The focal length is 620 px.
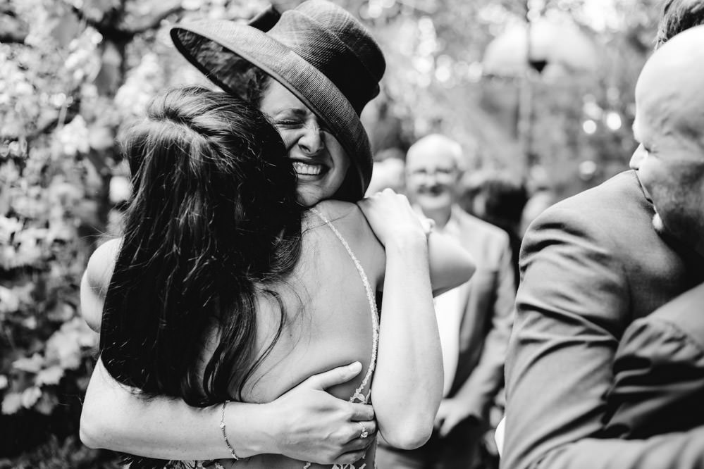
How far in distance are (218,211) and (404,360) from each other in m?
0.54

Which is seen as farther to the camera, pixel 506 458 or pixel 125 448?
pixel 125 448

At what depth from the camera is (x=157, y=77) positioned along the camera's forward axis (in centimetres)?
293

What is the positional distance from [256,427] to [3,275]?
1.73 m

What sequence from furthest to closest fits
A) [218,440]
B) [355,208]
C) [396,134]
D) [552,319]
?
[396,134]
[355,208]
[218,440]
[552,319]

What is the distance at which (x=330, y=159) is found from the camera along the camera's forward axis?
62.4 inches

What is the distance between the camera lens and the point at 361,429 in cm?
141

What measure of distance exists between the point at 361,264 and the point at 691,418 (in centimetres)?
81

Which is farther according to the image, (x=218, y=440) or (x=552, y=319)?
(x=218, y=440)

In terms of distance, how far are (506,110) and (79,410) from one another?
13.6 m

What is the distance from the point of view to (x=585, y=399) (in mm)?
972

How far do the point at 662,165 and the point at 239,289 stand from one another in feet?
2.89

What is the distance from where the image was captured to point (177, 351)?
53.8 inches

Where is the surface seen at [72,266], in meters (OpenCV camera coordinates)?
(-1.17, 0.13, 2.60)

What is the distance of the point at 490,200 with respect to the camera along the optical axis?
4659mm

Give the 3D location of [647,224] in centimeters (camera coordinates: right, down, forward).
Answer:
(52, -2, 108)

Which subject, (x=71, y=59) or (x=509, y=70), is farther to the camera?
(x=509, y=70)

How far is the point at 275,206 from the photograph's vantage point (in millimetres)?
1470

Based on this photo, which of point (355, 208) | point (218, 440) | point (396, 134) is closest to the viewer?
point (218, 440)

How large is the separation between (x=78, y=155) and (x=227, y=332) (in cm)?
165

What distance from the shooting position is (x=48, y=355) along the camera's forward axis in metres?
2.45

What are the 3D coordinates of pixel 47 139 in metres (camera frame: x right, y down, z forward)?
(-1.28, -0.40, 2.61)

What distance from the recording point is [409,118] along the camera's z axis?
21.9 feet
